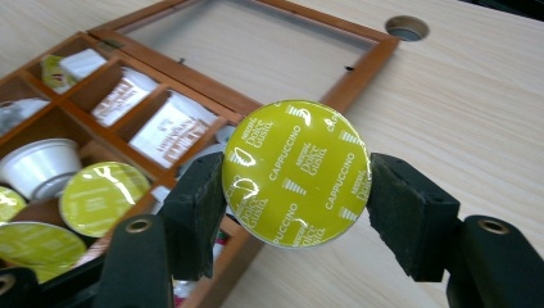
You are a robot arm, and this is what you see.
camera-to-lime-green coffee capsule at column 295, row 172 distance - 9.0 cm
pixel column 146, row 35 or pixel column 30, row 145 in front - pixel column 30, row 145
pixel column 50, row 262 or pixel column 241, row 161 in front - pixel column 241, row 161
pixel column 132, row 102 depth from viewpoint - 23.6 cm
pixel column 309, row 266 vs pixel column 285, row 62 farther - pixel column 285, row 62
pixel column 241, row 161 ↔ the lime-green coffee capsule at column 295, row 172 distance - 1.8 cm
